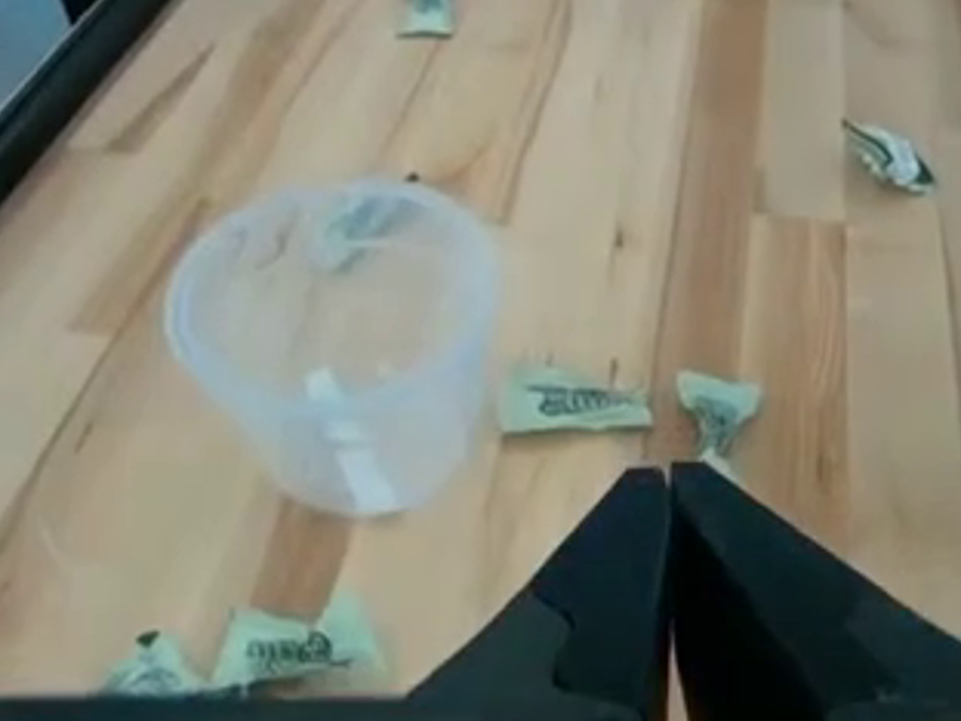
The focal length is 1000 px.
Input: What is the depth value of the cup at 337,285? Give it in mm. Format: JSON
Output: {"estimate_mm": 379}
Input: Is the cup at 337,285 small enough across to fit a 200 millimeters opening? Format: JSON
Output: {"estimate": true}
